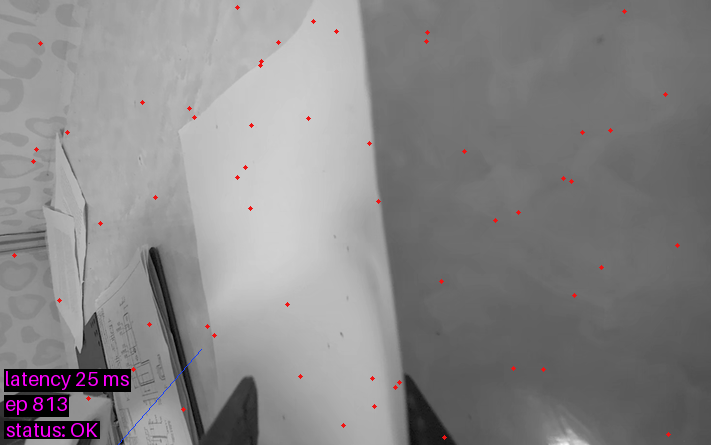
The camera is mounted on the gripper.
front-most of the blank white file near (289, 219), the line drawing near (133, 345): the blank white file
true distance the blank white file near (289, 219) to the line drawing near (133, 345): 29.1 cm
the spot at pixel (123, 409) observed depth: 37.7 cm
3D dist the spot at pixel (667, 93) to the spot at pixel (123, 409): 52.3 cm
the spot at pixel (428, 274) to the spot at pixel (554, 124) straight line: 5.8 cm
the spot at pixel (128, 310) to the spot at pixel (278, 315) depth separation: 15.3 cm
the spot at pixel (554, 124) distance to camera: 9.3 cm
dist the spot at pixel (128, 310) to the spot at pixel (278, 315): 25.5 cm
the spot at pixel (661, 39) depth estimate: 8.0 cm
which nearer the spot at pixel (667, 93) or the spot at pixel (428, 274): the spot at pixel (667, 93)
